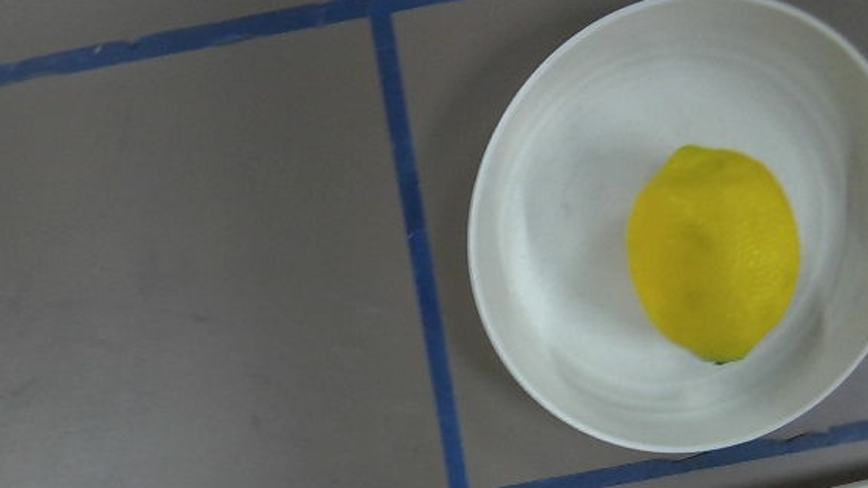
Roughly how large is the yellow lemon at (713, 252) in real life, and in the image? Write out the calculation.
Real size ≈ 7.2 cm
Endpoints: (654, 323), (775, 180)
Size in pixels = √((775 - 654)² + (323 - 180)²) = 187 px
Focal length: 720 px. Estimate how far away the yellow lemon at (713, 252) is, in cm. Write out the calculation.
Depth = focal length × real size / size in pixels = 720 × 7.2 / 187 = 27.7 cm
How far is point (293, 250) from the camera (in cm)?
33.7
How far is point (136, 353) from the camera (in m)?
0.344
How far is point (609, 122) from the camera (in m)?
0.325
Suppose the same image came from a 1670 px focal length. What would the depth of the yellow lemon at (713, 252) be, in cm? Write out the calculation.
Depth = focal length × real size / size in pixels = 1670 × 7.2 / 187 = 64.3 cm
